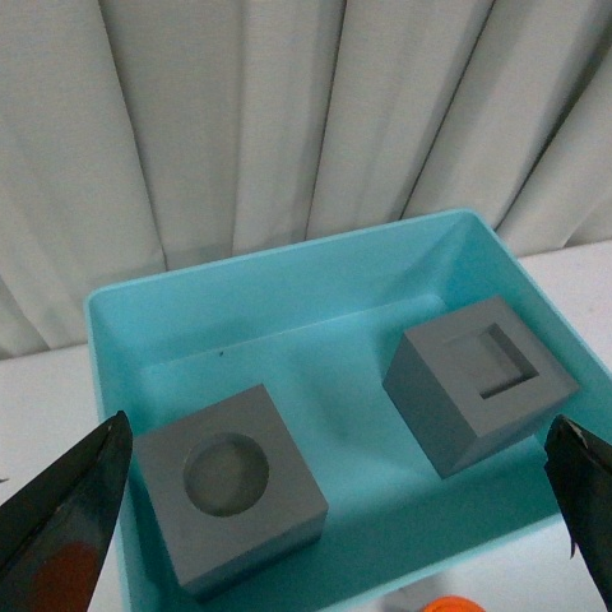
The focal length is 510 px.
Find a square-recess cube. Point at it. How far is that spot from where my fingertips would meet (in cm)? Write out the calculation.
Where the fingertips would meet: pixel (325, 421), depth ~ 10.2 cm
Square-recess cube: pixel (473, 383), depth ~ 34.4 cm
Forward = object depth - fingertip depth = 34.4 - 10.2 = 24.2 cm
Right of the fingertips ~ 12.1 cm
Down from the fingertips ~ 2.6 cm
Distance = sqrt(forward**2 + right**2 + down**2) = sqrt(24.2**2 + 12.1**2 + 2.6**2) = 27.2 cm
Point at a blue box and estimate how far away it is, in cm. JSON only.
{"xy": [305, 319], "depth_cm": 45.1}
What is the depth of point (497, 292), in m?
0.408
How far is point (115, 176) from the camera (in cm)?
30.2
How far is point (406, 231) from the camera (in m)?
0.407
